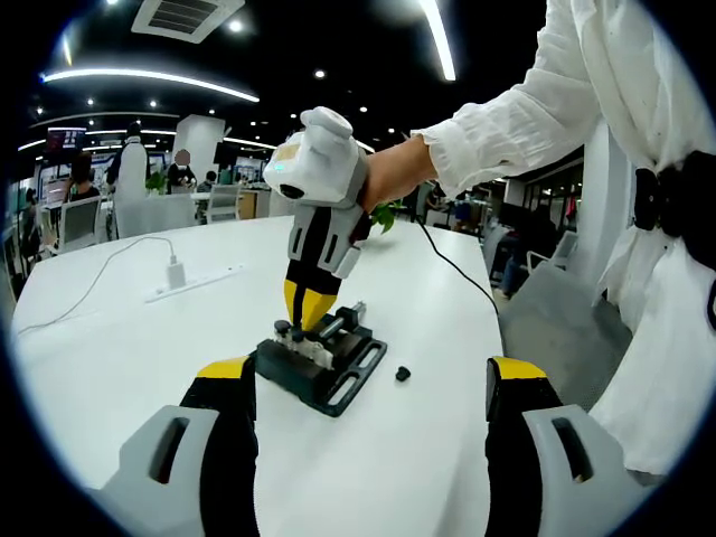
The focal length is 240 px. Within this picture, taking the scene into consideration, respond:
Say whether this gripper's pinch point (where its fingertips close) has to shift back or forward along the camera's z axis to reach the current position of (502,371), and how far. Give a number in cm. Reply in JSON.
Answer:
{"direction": "back", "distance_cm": 3.3}

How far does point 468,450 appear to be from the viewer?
168 mm

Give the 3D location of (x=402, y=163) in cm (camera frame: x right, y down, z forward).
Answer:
(3.6, -9.8, 22.0)

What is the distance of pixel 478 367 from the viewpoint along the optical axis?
12.08 inches

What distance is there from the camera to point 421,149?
221 mm

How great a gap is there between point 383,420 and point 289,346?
0.131 meters

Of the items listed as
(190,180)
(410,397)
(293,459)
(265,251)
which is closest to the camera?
(293,459)

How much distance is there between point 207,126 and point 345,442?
6.614 metres

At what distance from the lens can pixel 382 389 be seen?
255mm

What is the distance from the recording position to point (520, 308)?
1.317 ft

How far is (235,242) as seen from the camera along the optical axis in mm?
759

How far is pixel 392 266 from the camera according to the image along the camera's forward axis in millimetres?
749

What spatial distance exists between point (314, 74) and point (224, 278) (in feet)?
14.115

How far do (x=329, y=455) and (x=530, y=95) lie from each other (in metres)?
0.423

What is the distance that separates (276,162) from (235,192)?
3355 mm

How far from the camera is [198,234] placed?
79.0 centimetres

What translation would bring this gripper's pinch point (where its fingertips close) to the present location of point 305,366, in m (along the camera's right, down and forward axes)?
(-0.064, 0.047, 0.103)

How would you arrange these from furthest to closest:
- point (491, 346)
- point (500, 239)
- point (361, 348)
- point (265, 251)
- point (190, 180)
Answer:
point (190, 180)
point (500, 239)
point (265, 251)
point (491, 346)
point (361, 348)

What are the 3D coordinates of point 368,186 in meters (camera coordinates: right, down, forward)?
(0.003, -0.072, 0.215)

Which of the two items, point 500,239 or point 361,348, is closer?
point 361,348

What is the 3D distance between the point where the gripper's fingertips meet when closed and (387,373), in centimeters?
19.3

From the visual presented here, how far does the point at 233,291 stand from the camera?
42.4 centimetres

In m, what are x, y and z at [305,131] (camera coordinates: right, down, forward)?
(-0.045, -0.099, 0.155)

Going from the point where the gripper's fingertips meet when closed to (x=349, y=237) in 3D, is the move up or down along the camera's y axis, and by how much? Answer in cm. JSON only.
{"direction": "up", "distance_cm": 8.0}

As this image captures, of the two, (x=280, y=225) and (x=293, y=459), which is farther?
(x=280, y=225)

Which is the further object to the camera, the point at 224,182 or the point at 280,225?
the point at 224,182

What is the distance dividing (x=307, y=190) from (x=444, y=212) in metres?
4.970
